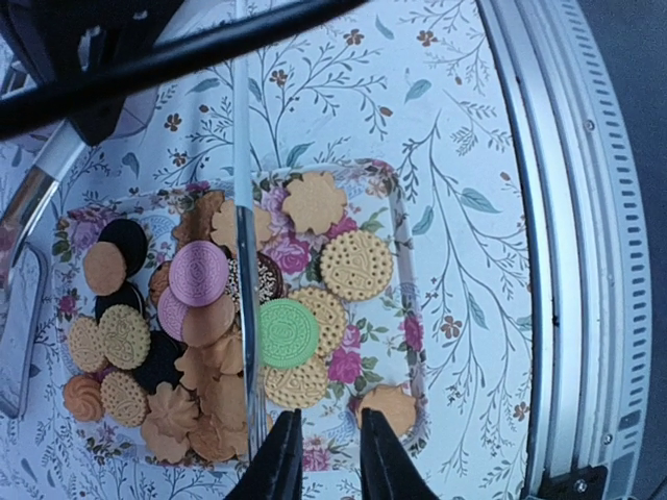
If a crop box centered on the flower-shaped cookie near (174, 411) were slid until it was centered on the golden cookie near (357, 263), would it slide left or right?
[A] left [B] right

[B] right

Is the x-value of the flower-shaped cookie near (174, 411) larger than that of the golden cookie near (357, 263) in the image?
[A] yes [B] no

[B] no

